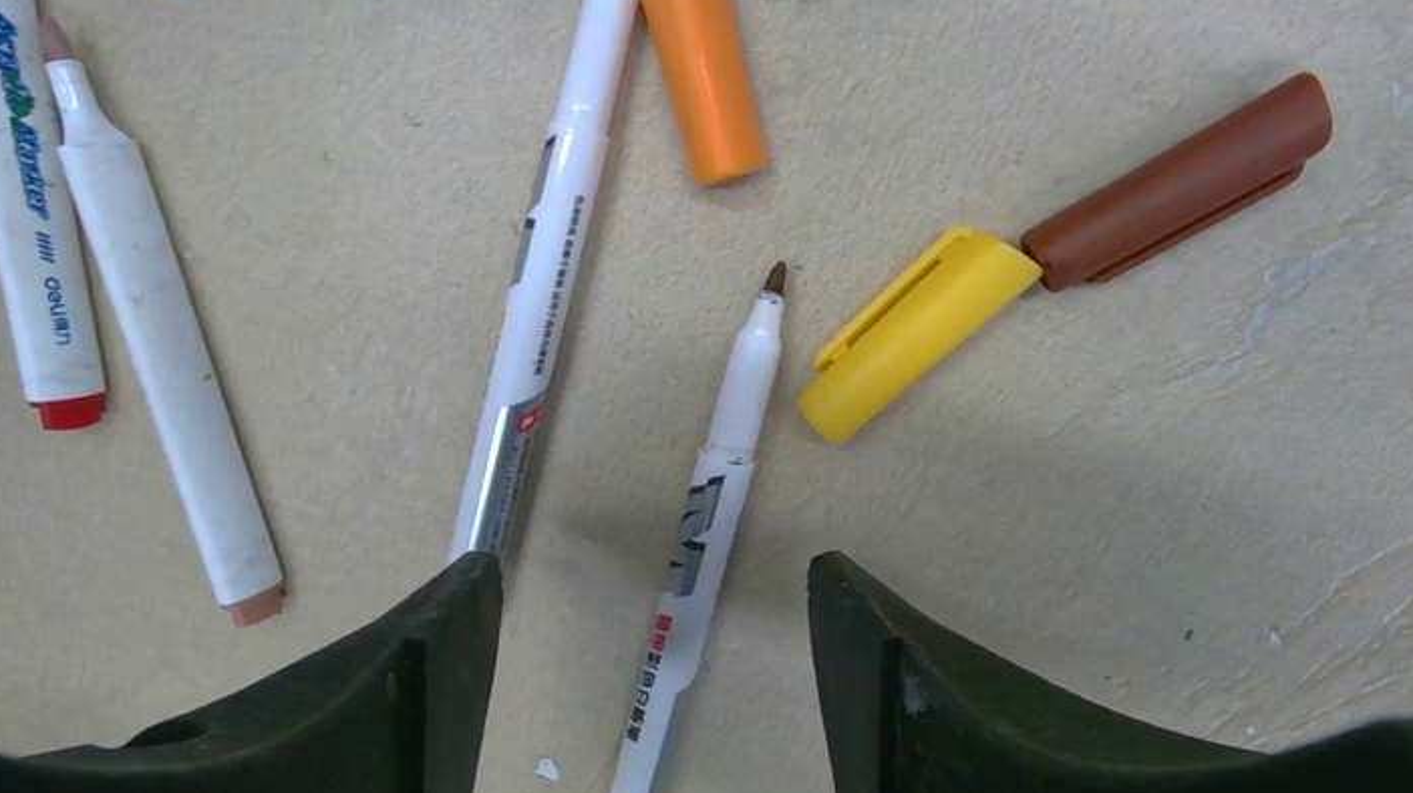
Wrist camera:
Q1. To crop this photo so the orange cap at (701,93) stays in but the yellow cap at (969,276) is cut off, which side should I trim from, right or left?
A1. Right

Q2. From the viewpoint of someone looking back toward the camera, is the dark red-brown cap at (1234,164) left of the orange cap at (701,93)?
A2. Yes

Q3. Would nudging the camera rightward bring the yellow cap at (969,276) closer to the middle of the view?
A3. Yes

